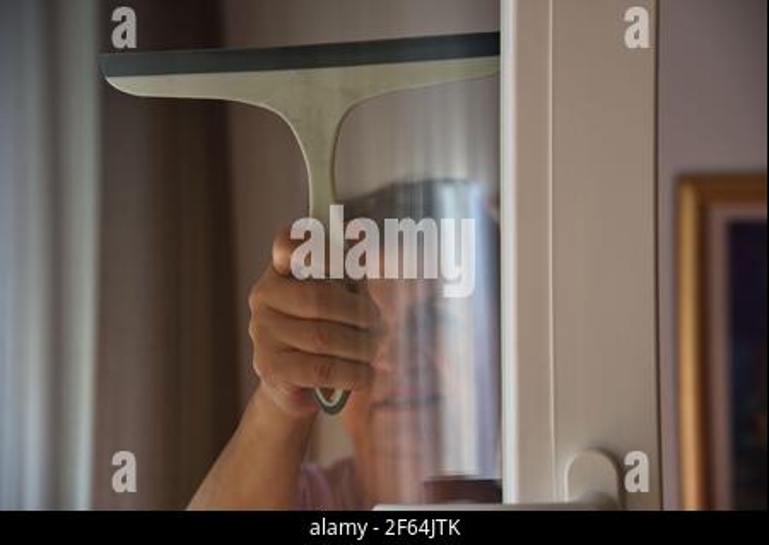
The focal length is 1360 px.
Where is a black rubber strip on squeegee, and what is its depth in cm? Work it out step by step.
Location: (303, 57)
Endpoints: (101, 67), (498, 46)
Span in the image = sqrt((498 - 101)^2 + (67 - 46)^2) = 398 px
Physical span: about 22.9 cm
Distance = focal length * physical span / span in the image = 1360 * 22.9 / 398 = 78.3 cm
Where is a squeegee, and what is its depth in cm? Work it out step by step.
Location: (306, 91)
Endpoints: (115, 87), (498, 70)
Span in the image = sqrt((498 - 115)^2 + (87 - 70)^2) = 383 px
Physical span: about 22.1 cm
Distance = focal length * physical span / span in the image = 1360 * 22.1 / 383 = 78.5 cm
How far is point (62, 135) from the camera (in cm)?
80.4
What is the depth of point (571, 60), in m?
0.744
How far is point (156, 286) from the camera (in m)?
0.800
